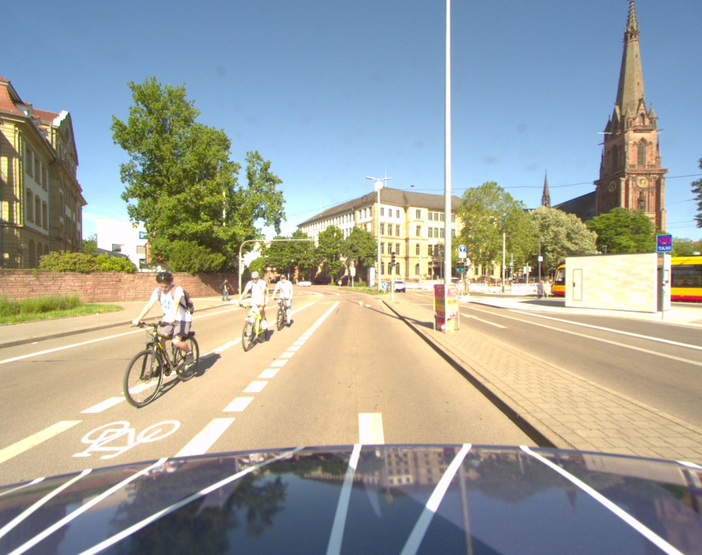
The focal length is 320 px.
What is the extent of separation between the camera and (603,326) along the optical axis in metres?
11.6

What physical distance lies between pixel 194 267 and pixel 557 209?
222 ft

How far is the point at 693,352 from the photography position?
24.7 feet

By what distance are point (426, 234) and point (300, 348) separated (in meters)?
74.4

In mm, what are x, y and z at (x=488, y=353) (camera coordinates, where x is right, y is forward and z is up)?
(2849, 6570, -1556)

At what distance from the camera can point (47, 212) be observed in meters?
37.1

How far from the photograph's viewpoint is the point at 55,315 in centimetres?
1406

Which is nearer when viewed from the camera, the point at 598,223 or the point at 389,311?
the point at 389,311

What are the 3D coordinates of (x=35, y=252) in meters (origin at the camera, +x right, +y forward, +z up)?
(-30.45, 32.19, 2.44)

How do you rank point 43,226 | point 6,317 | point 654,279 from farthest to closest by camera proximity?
point 43,226 → point 654,279 → point 6,317

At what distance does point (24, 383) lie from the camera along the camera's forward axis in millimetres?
5958

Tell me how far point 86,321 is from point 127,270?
473 inches

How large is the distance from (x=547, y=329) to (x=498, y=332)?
228 centimetres

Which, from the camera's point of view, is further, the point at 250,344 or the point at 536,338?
the point at 536,338

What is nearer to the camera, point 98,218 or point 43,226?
point 43,226

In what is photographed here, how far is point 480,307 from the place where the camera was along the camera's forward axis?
1982 cm

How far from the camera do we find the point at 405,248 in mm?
78554

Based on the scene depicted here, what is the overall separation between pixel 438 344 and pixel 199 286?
90.9 ft

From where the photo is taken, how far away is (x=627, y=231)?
72938mm

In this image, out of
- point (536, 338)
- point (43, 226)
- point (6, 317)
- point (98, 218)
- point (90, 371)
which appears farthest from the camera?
point (98, 218)

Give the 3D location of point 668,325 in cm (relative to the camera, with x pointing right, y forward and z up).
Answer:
(1138, 1126, -173)

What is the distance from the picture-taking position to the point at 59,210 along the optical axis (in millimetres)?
38858

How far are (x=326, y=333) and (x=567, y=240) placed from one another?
2550 inches
